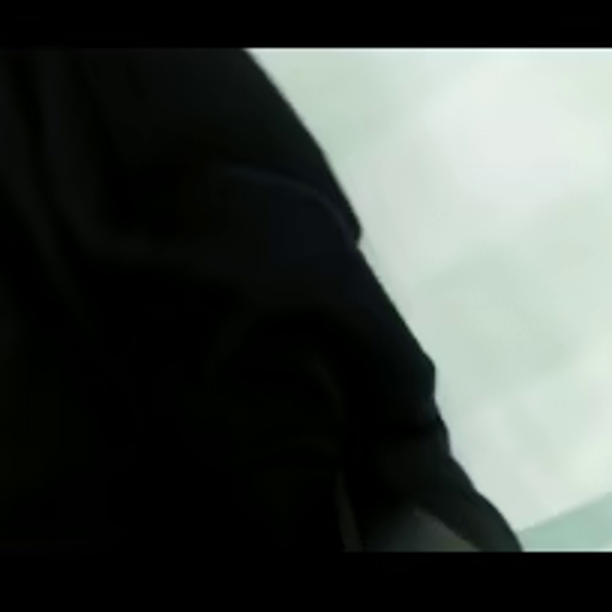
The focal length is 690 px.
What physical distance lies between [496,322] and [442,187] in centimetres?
4.6

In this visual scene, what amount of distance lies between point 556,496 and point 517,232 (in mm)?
89

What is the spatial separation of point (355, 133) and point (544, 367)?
0.10m

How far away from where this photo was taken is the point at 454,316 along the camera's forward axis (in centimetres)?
22.3

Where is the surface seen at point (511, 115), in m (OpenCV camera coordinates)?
(0.061, -0.056, 0.210)

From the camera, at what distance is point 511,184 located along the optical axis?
0.21m

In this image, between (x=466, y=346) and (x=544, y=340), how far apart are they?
24 mm

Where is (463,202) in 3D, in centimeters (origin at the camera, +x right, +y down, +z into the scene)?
(4.8, -3.2, 21.6)

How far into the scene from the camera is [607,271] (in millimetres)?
214

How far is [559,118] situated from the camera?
0.684 ft

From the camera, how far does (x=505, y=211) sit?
215 mm

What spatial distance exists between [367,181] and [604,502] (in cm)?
13.0

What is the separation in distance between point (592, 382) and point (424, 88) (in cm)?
10.6

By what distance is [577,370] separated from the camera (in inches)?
8.71

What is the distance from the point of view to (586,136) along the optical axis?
0.683 ft

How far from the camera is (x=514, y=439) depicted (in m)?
0.23

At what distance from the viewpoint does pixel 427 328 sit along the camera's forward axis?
0.737 ft

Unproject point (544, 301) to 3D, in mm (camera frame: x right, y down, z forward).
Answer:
(74, -1, 219)
